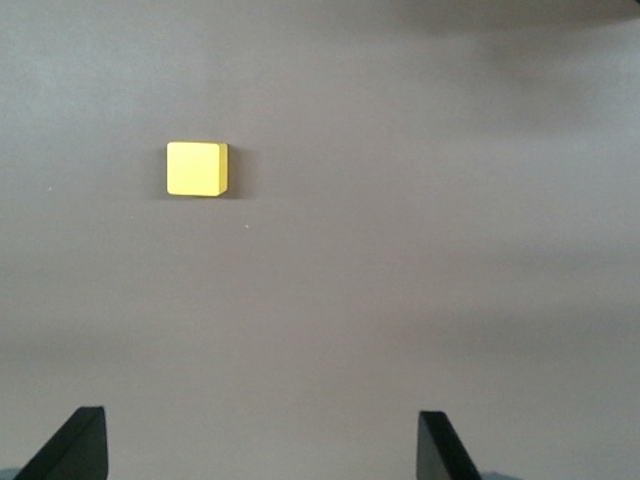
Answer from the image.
**Question:** Depth reading at the block? Roughly is fine. Reply in plain English.
**Answer:** By my estimate, the block is 499 millimetres from the camera.

**Question:** Calculate the end-effector-frame translation, excluding approach, that aligns the gripper with the block. Roughly is fine. Reply in plain English.
**Answer:** To line the gripper up with the block, it should move 85 millimetres left and 80 millimetres up.

